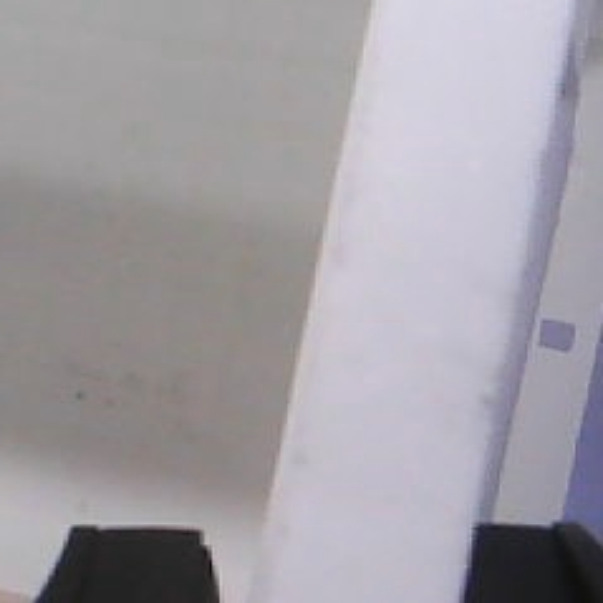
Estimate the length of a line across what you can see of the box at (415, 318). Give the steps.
Real size ≈ 1.6 cm
Edge pixels: (312, 297), (526, 342)
Size in the image = √((526 - 312)² + (342 - 297)²) = 219 px
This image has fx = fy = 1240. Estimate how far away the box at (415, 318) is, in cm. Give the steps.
Distance from the camera = focal length × real size / size in the image = 1240 × 1.6 / 219 = 9.1 cm
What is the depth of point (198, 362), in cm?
32.3
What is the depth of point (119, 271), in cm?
33.2
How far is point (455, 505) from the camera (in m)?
0.088
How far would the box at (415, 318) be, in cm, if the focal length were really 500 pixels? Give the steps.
Distance from the camera = focal length × real size / size in the image = 500 × 1.6 / 219 = 3.7 cm
